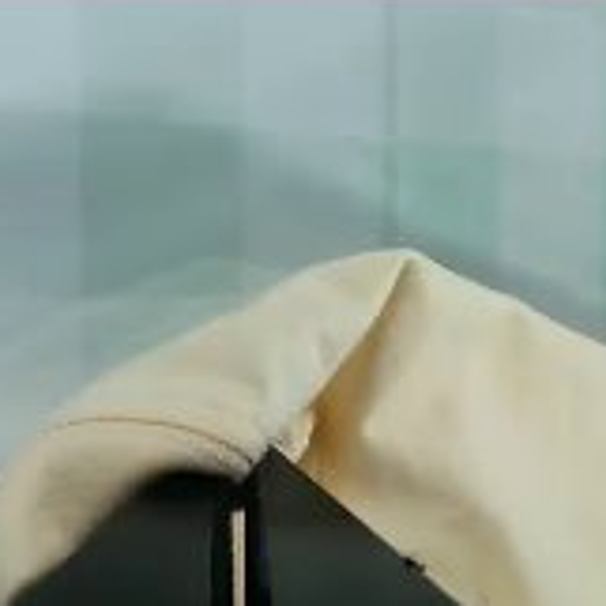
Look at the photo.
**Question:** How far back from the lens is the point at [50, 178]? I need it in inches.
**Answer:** Maybe 7.6 inches.

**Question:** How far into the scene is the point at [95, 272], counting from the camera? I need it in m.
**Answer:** That's 0.199 metres.

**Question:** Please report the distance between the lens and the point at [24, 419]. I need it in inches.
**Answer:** Estimated at 7.5 inches.

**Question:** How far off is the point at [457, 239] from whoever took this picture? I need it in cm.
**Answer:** About 24.9 centimetres from the camera.

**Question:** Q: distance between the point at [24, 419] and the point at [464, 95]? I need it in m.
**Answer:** 0.144 metres

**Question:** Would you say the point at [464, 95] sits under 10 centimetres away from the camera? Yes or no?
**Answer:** No

